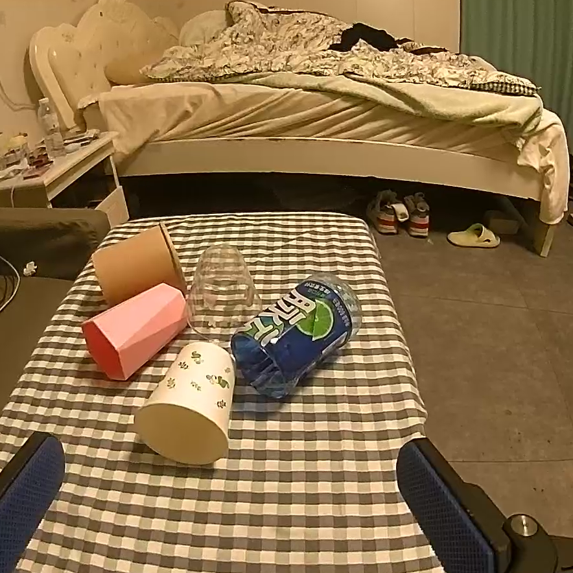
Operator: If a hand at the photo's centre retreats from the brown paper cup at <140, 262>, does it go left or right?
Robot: right
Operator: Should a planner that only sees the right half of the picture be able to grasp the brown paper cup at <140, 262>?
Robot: no
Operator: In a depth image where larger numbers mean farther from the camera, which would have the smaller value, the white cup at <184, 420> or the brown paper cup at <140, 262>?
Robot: the white cup
